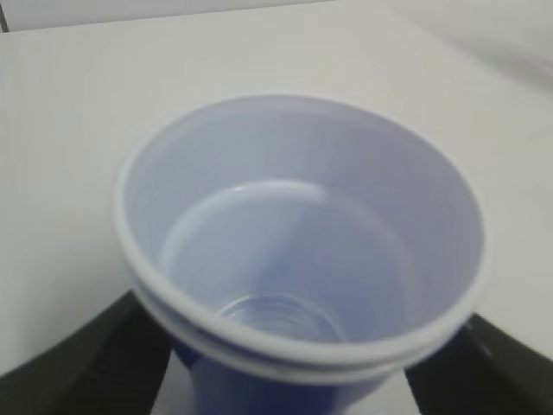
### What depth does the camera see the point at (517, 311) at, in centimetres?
17.3 centimetres

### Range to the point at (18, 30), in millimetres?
314 millimetres

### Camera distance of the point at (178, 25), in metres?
0.345 metres

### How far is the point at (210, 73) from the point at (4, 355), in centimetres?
20.9 centimetres

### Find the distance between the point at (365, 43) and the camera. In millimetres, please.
357 millimetres

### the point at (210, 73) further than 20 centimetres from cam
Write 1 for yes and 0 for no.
1

